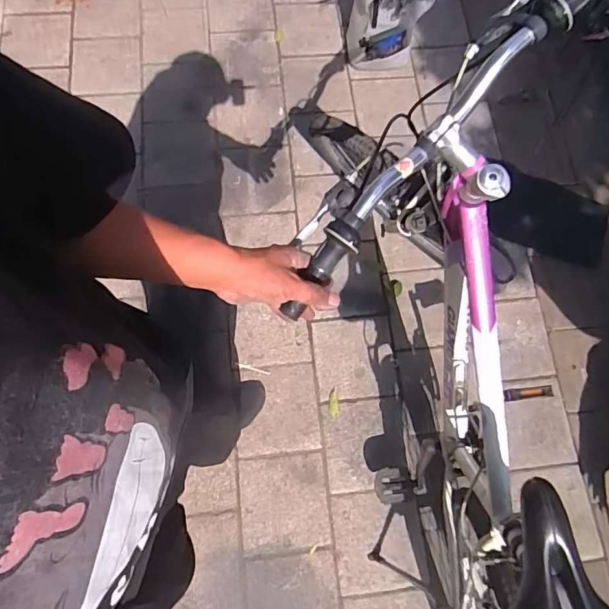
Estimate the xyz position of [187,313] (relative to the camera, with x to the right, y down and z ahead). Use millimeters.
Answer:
(-354, 25, 1413)

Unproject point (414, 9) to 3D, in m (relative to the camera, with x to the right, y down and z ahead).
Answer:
(0.350, -0.939, 1.422)

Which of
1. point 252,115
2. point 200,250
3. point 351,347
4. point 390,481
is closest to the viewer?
point 200,250

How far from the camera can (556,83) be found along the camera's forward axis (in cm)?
159.4

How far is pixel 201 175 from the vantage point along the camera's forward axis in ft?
4.983

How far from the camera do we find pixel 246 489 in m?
1.321

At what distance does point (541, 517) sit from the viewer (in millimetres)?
600

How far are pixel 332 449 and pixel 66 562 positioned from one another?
1145mm

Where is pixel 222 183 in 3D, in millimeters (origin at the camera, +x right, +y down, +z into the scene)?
(-276, -403, 1528)

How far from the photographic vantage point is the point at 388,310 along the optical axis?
1.447m

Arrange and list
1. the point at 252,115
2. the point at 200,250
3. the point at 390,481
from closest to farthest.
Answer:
the point at 200,250 < the point at 390,481 < the point at 252,115

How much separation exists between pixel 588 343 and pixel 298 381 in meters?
0.904

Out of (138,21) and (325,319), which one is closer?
(325,319)

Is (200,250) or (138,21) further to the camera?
(138,21)

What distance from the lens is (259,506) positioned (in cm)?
131.5

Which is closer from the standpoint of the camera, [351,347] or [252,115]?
[351,347]

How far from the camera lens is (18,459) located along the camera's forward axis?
0.712 ft

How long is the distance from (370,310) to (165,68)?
1.108m

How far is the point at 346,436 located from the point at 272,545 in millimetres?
342

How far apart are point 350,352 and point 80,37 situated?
1427mm

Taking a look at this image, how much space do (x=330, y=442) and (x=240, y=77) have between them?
4.128 ft

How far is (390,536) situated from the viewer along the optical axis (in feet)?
4.319

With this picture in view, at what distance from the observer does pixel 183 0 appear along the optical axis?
5.451 feet
